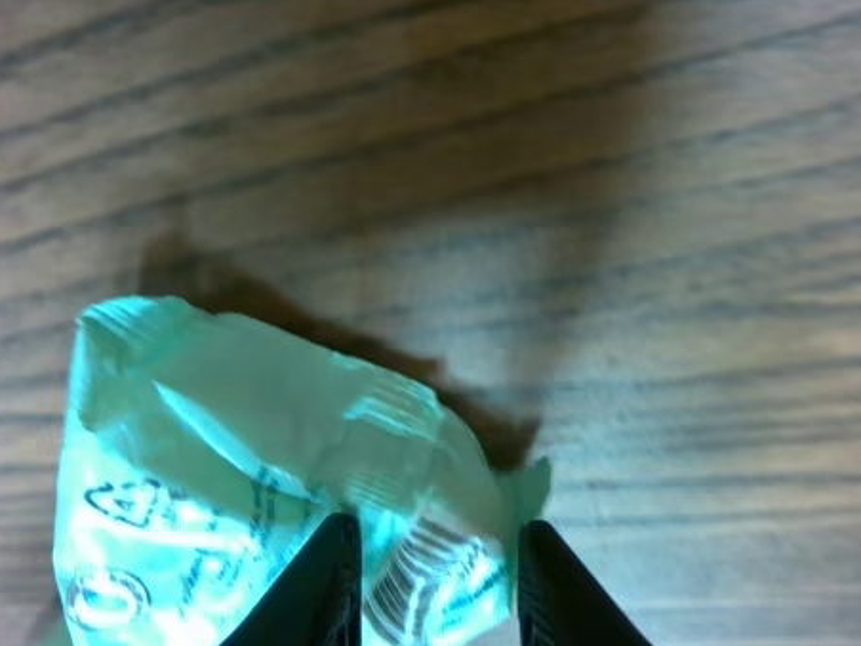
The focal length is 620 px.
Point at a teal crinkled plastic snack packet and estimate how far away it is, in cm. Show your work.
Position in the image: (244, 433)
Edges: (59, 476), (512, 541)
Size in the image = sqrt((512 - 59)^2 + (541 - 476)^2) = 458 px
Real size: about 6.7 cm
Distance from the camera = focal length * real size / size in the image = 620 * 6.7 / 458 = 9.1 cm
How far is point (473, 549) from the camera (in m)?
0.089
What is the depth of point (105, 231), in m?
0.087
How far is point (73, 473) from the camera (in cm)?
8.8
